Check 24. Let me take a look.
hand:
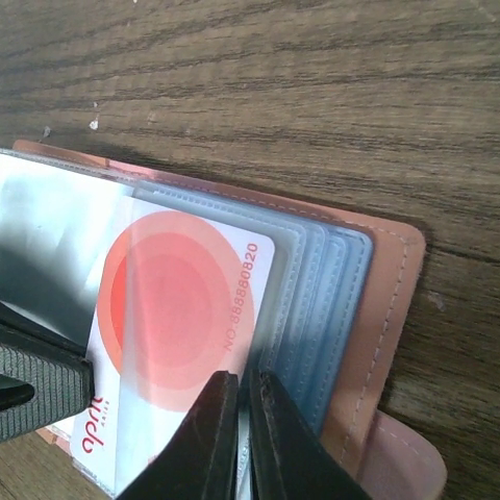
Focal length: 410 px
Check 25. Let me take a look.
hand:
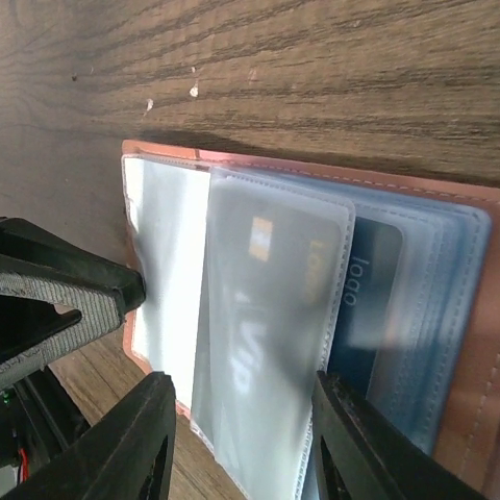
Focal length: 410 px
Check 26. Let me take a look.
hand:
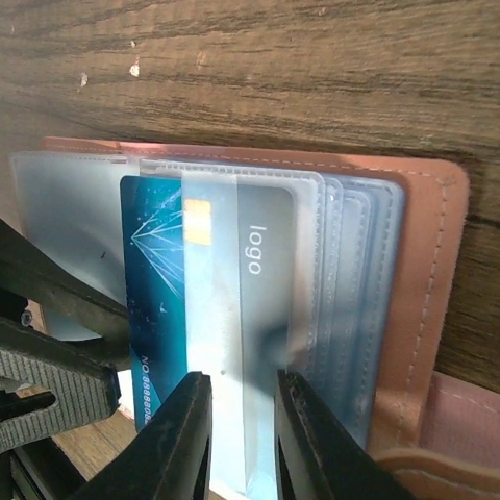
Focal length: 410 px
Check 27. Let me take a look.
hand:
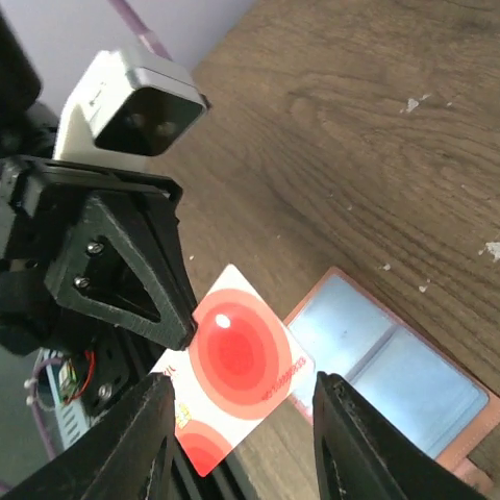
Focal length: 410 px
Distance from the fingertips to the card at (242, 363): 7.1 cm.
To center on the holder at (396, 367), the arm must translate right.
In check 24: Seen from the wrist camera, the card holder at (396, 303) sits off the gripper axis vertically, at 2.3 cm up.
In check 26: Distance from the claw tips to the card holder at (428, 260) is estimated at 5.1 cm.
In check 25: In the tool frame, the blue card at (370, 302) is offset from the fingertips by 2.7 cm to the right, 2.4 cm up and 0.4 cm forward.
